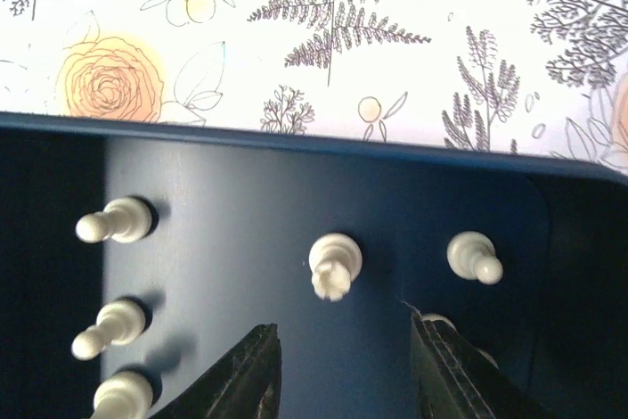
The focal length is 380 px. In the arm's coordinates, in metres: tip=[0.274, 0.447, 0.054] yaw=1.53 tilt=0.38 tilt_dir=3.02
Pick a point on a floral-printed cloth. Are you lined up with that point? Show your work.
Floral-printed cloth: pixel (566, 75)
Spot straight below the gripper: (352, 297)
Offset right in the picture: about 0.073 m
Offset up in the picture: about 0.075 m
Picture right, in the arm's axes = (cos(yaw), sin(yaw)) = (cos(1.53), sin(1.53)) = (0.041, 0.999)
Picture up, in the arm's axes = (-sin(yaw), cos(yaw)) = (-0.999, 0.041)
Move = offset right * picture right + offset up * picture up = 0.073 * (0.041, 0.999) + 0.075 * (-0.999, 0.041) = (-0.072, 0.076) m
Goal = tip + move = (0.274, 0.447) + (-0.072, 0.076) = (0.202, 0.523) m
Length of the move = sqrt((-0.072)^2 + 0.076^2) = 0.105 m
Lined up (within 0.02 m)? 0.105 >= 0.02, so no
